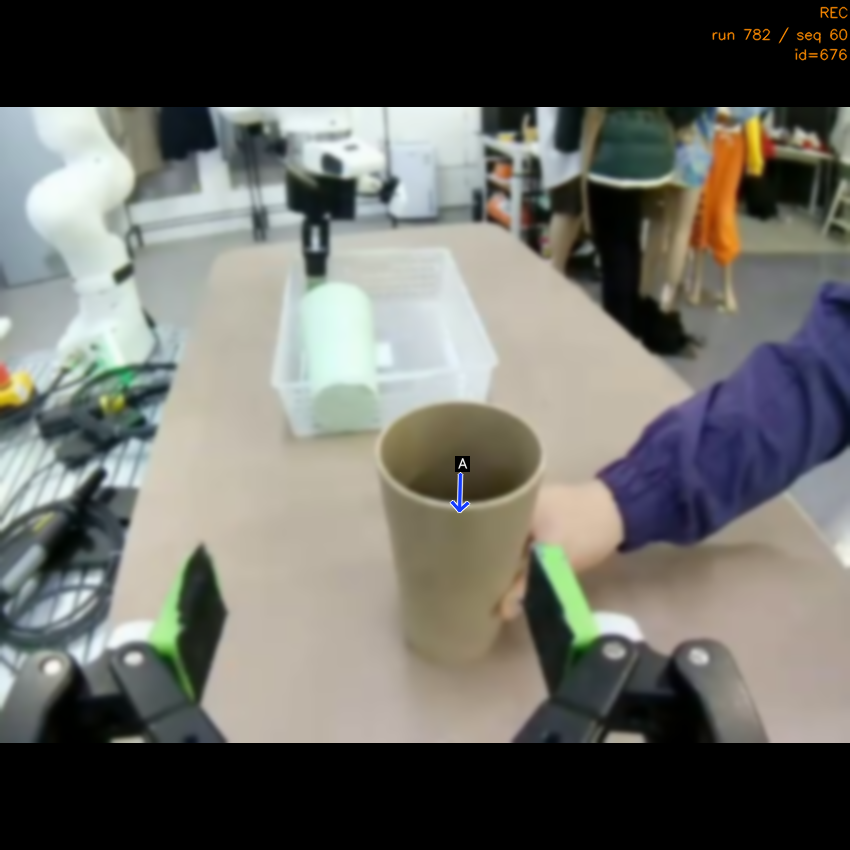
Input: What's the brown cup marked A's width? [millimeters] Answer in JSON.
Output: {"result_mm": 74}
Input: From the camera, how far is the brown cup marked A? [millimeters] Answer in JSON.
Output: {"result_mm": 250}
